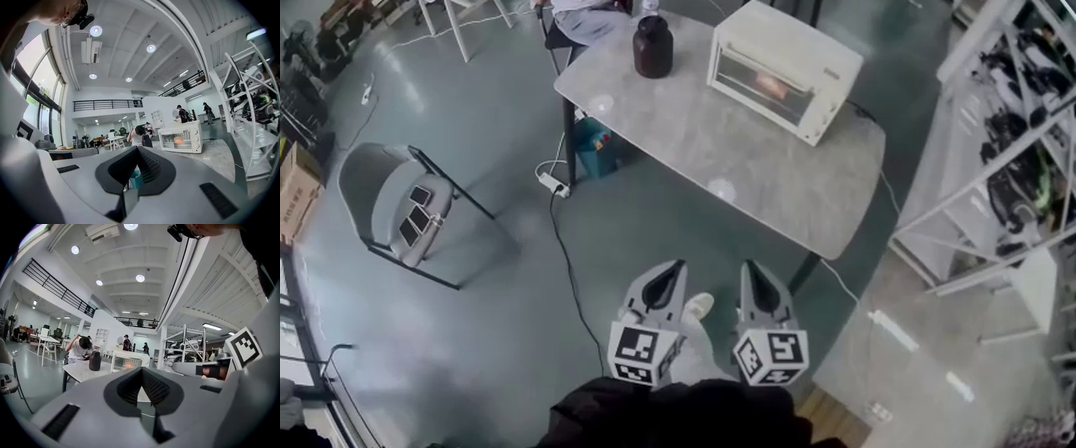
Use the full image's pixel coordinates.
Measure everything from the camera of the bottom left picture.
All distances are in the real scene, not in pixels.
The straight-line distance between the spot at pixel (188, 291) and the spot at pixel (162, 332) is 8.1 feet.
The straight-line distance between the spot at pixel (115, 345) and the spot at pixel (153, 387) is 14.8 feet.
The straight-line distance between the spot at pixel (97, 295) and the spot at pixel (142, 330) is 17.2 feet.
